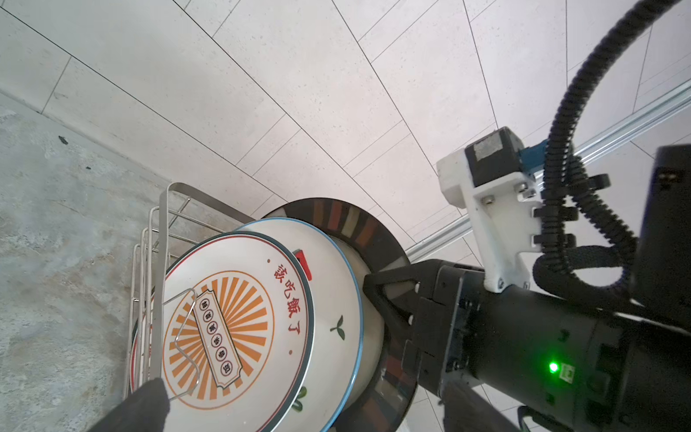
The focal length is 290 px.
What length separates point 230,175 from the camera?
487 mm

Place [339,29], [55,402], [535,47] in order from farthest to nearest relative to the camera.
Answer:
[535,47], [339,29], [55,402]

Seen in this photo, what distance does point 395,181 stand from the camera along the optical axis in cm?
64.6

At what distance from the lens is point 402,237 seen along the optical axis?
82.6 centimetres

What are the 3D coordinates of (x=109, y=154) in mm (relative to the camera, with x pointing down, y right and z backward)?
(-80, -324, -361)

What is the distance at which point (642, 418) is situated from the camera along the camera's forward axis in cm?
13.0

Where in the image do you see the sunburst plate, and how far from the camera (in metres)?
[215,325], 0.249 metres

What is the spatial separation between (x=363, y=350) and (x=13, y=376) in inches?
10.43

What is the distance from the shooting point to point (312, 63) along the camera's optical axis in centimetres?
40.9

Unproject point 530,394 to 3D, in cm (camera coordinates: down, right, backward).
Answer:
(8.4, 9.1, -15.8)

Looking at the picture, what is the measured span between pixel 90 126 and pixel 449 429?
48.5cm

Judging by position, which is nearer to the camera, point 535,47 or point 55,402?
point 55,402

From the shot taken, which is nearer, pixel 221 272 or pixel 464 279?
pixel 464 279

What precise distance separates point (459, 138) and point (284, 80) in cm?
36.6

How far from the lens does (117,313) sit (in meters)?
0.26

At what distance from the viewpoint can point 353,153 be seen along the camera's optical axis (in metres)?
0.55

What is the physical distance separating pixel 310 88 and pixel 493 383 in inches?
15.50

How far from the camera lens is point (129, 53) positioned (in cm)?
31.8
